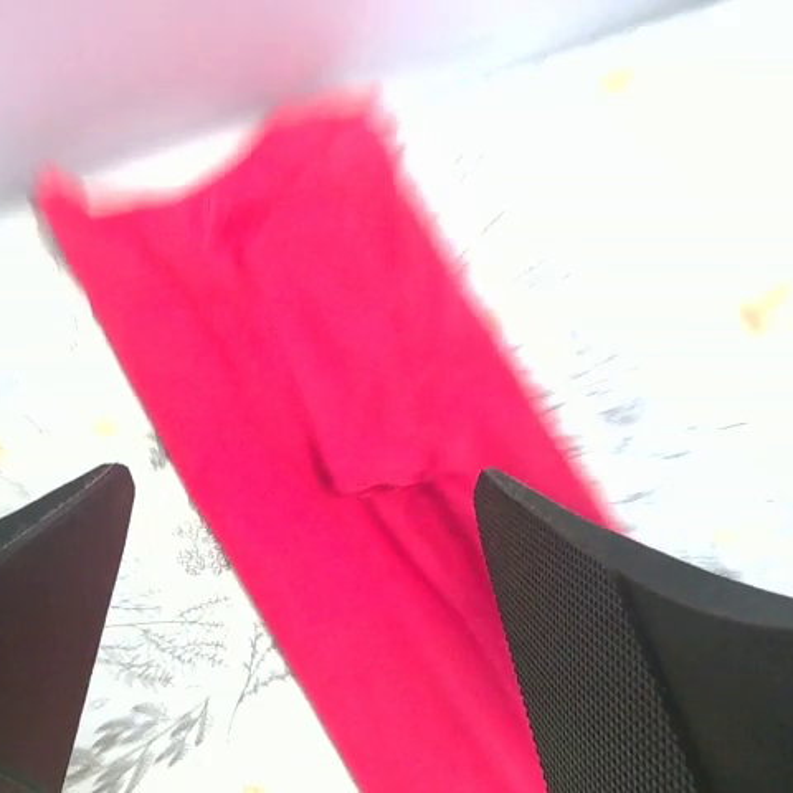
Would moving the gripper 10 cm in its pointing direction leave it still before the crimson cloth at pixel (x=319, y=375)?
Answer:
yes
